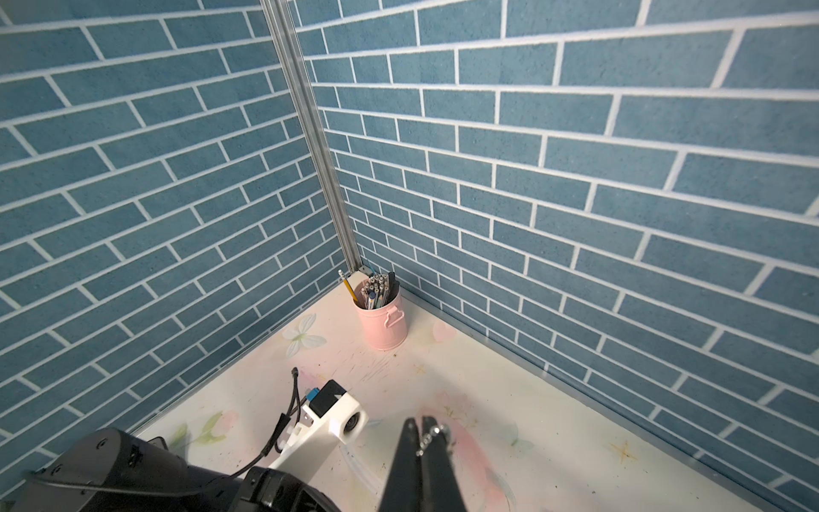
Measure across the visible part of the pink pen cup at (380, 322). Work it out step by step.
True size ≈ 8.3 cm
Opposite edges: (363, 328), (404, 316)
Size in pixels = √((404 - 363)² + (328 - 316)²) = 43 px
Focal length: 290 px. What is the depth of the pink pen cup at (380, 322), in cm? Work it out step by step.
Distance from the camera = focal length · true size / size in pixels = 290 · 8.3 / 43 = 56.0 cm
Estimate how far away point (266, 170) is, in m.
0.603
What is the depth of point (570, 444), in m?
0.435
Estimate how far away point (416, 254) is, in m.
0.627
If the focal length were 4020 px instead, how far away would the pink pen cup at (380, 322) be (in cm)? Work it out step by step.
Distance from the camera = focal length · true size / size in pixels = 4020 · 8.3 / 43 = 776.0 cm
